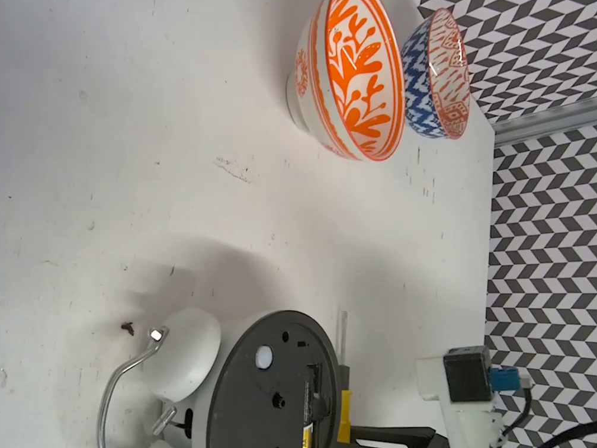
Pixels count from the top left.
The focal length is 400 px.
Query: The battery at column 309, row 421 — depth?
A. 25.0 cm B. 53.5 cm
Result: A
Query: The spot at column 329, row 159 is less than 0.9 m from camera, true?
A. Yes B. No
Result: A
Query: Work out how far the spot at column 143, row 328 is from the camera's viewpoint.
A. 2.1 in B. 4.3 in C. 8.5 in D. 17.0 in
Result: C
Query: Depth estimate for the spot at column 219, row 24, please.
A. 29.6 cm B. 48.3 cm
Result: A
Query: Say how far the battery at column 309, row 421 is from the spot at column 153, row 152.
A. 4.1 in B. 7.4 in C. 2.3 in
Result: B
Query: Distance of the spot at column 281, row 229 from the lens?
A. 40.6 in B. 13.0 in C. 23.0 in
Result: B
